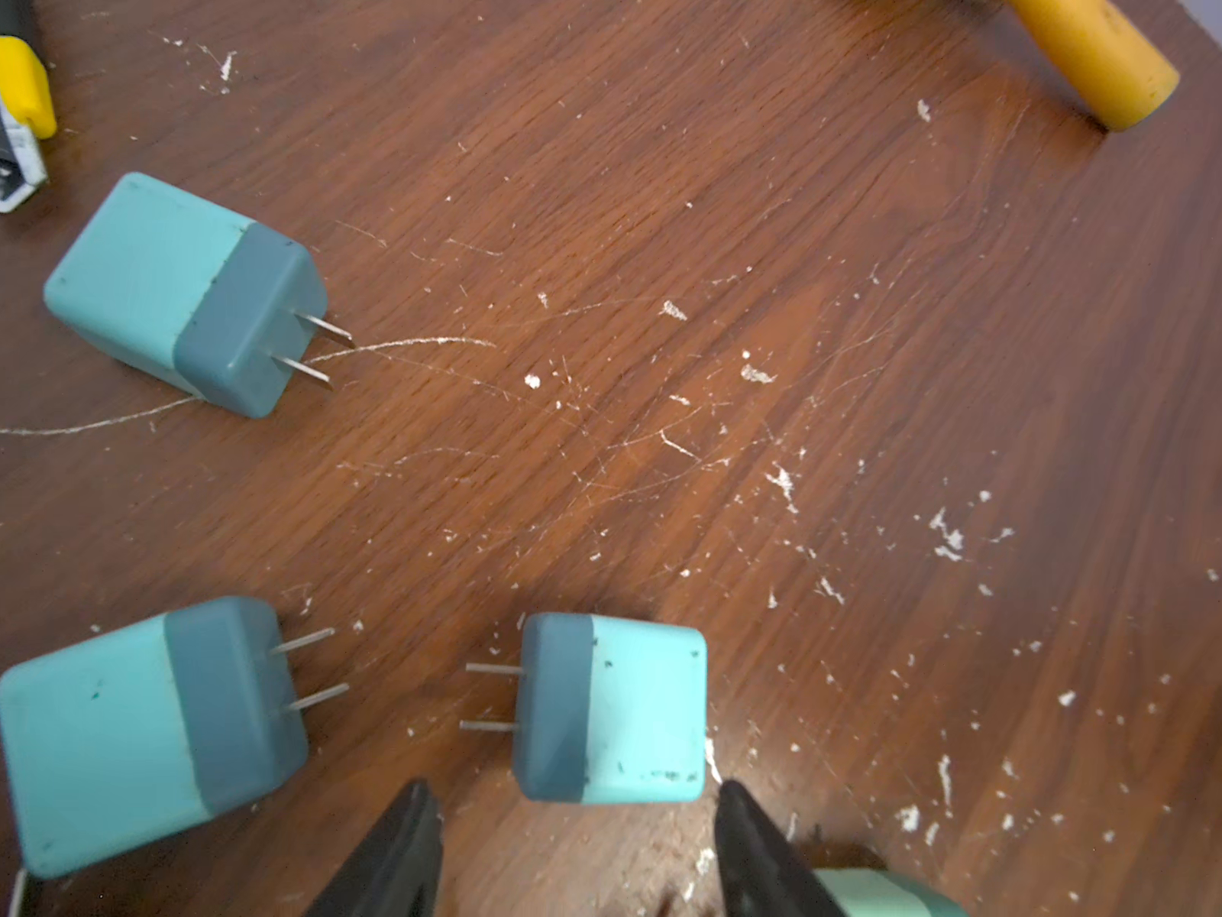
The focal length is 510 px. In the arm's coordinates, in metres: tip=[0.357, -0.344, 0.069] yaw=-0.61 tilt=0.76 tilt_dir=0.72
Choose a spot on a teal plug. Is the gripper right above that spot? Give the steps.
Teal plug: at (607, 706)
Going straight down, the gripper lands at: (547, 764)
Offset right in the image ≈ 0.014 m
Offset up in the image ≈ 0.011 m
Image right, in the arm's axes = (cos(yaw), sin(yaw)) = (cos(-0.61), sin(-0.61)) = (0.820, -0.573)
Image up, in the arm's axes = (-sin(yaw), cos(yaw)) = (0.573, 0.820)
Move = offset right * image right + offset up * image up = 0.014 * (0.820, -0.573) + 0.011 * (0.573, 0.820) = (0.018, 0.001) m
New position = tip + move = (0.357, -0.344) + (0.018, 0.001) = (0.375, -0.343) m
Length of the move = sqrt(0.018^2 + 0.001^2) = 0.018 m
Lined up (within 0.02 m)? 0.018 < 0.02, so yes
